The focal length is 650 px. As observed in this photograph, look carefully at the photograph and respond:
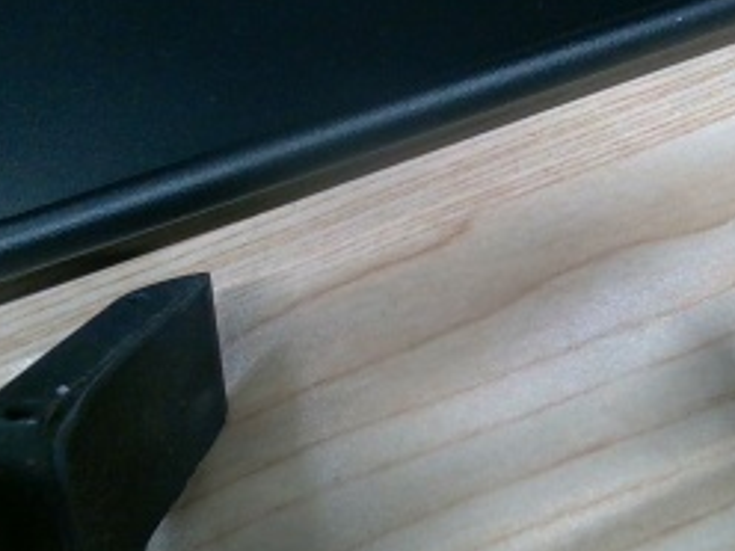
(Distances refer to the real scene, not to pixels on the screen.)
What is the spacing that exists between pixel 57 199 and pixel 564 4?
0.157 meters

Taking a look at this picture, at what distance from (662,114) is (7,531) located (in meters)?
0.193

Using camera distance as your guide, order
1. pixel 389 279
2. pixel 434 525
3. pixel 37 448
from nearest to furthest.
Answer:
1. pixel 37 448
2. pixel 434 525
3. pixel 389 279

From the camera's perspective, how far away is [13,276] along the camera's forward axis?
179 millimetres

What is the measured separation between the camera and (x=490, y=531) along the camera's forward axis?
147 mm

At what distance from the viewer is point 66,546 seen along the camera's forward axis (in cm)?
7.2

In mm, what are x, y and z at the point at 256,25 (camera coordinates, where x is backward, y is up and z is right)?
(-203, 77, -34)

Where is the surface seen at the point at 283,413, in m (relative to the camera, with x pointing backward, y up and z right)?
(-0.165, -0.034, -0.021)

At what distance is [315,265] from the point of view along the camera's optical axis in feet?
0.599

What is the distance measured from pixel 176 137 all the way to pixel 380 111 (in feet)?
0.190

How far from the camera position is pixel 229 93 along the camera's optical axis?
0.628 ft

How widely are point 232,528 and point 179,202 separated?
84 mm

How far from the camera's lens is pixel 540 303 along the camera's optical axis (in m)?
0.169

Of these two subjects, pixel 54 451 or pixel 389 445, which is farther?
pixel 389 445

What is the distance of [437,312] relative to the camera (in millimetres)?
172

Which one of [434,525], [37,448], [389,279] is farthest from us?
[389,279]

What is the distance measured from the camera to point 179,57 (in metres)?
0.200

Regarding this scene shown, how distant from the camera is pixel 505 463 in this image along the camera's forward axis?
15.3cm

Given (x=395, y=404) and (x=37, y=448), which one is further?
(x=395, y=404)

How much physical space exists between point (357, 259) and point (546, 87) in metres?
0.076

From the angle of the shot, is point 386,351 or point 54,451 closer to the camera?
point 54,451

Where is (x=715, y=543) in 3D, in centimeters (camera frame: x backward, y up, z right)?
(-13.9, -6.2, 8.0)

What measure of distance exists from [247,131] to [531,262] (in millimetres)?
87
